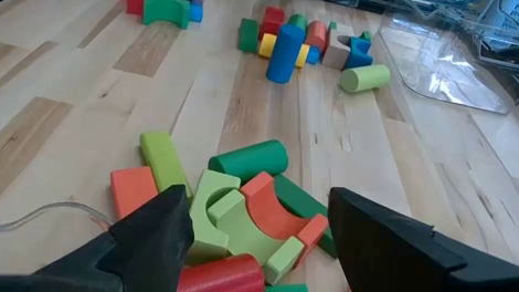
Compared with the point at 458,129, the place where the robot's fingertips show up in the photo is lower.
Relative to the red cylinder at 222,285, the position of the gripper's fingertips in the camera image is higher.
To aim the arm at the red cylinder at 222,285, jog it 1 inch left and 4 inches down.
